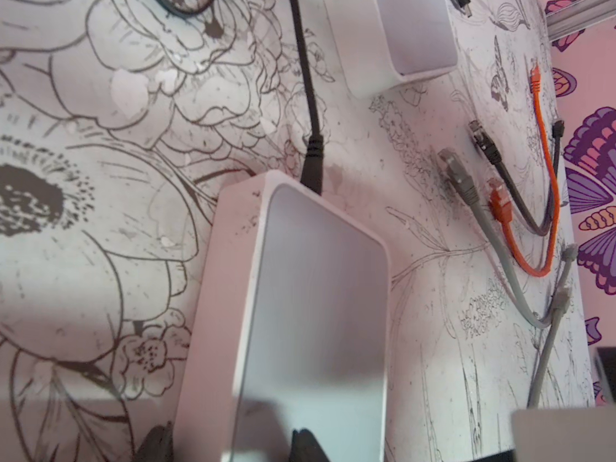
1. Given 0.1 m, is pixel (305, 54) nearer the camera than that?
No.
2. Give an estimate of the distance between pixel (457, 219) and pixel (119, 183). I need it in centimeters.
24.6 cm.
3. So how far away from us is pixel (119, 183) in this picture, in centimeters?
9.0 cm.
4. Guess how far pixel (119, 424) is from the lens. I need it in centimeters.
8.3 cm.
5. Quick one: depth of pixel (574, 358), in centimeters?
56.6 cm.
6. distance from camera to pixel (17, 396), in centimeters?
6.7 cm.
